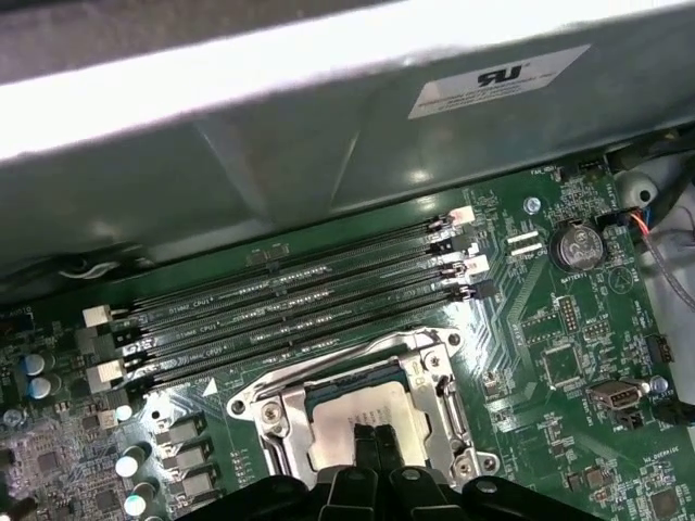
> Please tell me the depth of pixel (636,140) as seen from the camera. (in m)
0.191 metres.
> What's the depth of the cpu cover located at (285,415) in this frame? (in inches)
6.7 inches.
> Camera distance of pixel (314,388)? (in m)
0.173 metres.
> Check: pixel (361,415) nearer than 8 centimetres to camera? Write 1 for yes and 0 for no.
0
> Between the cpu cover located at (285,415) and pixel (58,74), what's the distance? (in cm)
15.9 centimetres.
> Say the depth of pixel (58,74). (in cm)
3.0 centimetres.
